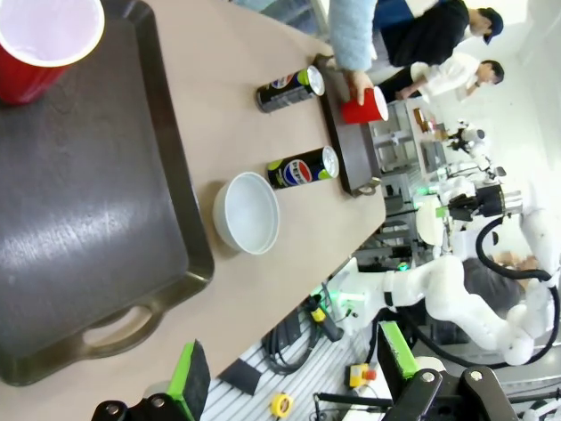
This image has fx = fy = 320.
### Which one's nearer, the spot at pixel (342, 148) or the spot at pixel (252, 146)?
(A) the spot at pixel (252, 146)
(B) the spot at pixel (342, 148)
(A) the spot at pixel (252, 146)

### At what distance from the camera does the spot at pixel (310, 290) appear?
(A) 60.3 cm
(B) 100.9 cm
(A) 60.3 cm

### Measure the spot at pixel (200, 286) to the spot at pixel (310, 290), straight line.
(A) 27.6 cm
(B) 51.7 cm
(C) 7.8 cm
(D) 14.7 cm
(A) 27.6 cm

